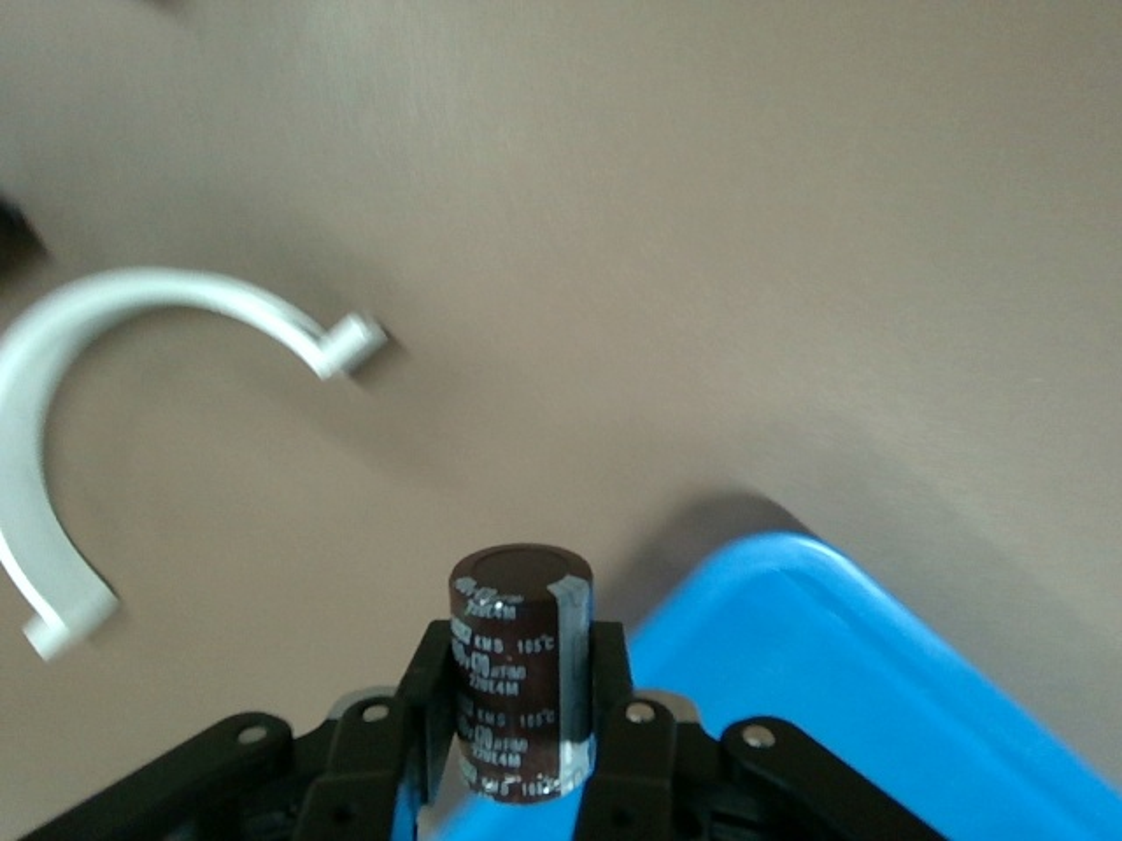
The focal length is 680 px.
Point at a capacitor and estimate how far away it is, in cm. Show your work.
Pixel: (521, 673)
Opposite edges: (521, 545), (521, 803)
Size in pixels = 803 - 545 = 258 px
True size ≈ 5.1 cm
Distance = focal length × true size / size in pixels = 680 × 5.1 / 258 = 13.4 cm
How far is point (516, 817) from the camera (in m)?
0.311
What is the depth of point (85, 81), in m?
0.257
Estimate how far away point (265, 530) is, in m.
0.290
